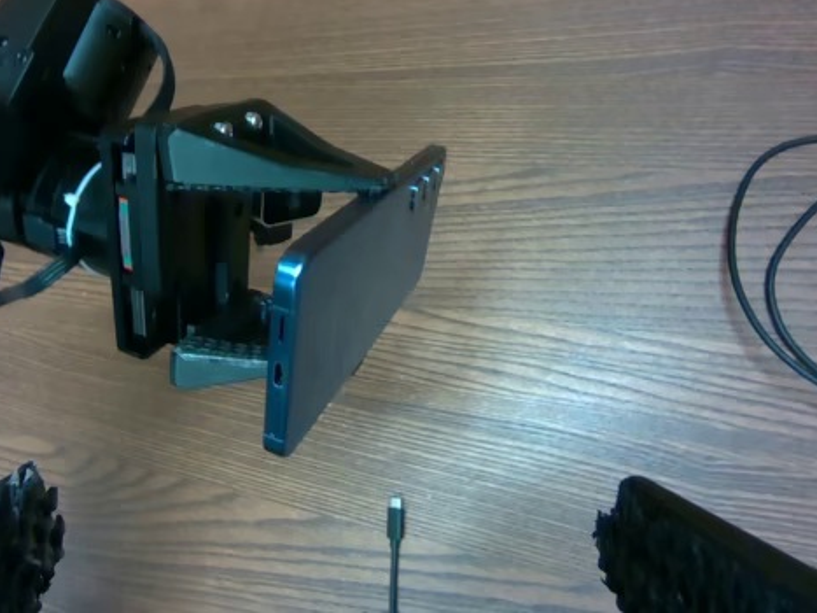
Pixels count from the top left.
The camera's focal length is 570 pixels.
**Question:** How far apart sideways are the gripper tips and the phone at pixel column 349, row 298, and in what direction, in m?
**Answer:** Right by 0.003 m

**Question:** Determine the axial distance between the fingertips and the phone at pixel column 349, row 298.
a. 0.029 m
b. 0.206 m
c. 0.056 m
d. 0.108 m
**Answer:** d

